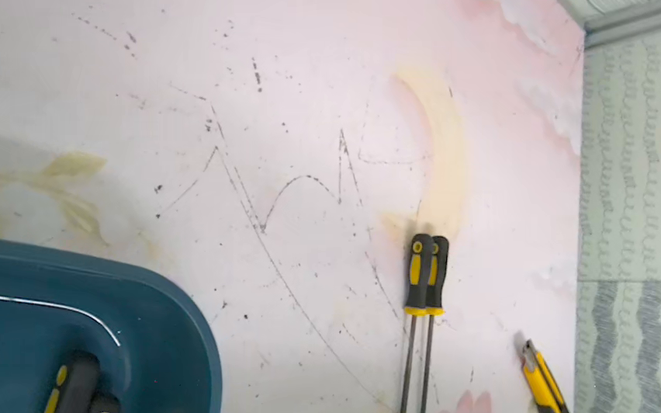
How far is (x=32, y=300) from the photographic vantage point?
0.744 feet

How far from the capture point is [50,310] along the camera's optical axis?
0.232 meters

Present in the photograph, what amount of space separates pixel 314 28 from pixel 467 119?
0.665 ft

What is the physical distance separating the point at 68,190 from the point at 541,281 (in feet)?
1.708

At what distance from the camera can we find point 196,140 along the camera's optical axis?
0.301 meters

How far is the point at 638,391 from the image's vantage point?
67.3cm

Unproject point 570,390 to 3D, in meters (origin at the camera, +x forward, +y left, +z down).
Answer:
(0.644, -0.300, 0.217)

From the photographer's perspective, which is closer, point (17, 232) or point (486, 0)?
point (17, 232)

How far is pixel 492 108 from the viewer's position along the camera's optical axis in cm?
54.9

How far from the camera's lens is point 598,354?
718 millimetres

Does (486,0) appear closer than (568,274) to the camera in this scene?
Yes

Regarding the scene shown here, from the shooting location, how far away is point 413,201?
1.454 feet

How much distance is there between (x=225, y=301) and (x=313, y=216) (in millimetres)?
87

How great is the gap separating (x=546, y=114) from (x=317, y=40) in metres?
0.378

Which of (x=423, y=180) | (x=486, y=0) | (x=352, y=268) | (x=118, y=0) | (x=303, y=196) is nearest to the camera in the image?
(x=118, y=0)

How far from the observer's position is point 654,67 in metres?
0.748

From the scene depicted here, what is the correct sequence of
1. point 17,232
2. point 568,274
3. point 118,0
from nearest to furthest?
point 17,232, point 118,0, point 568,274

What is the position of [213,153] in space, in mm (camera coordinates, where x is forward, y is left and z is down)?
(308, 69, -28)

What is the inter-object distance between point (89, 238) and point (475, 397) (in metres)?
0.380

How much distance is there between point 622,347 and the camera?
69.8 centimetres

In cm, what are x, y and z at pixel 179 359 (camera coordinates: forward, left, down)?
(23.1, 6.9, 6.5)

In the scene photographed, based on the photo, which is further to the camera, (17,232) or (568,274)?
(568,274)

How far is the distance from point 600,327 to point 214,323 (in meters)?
0.620
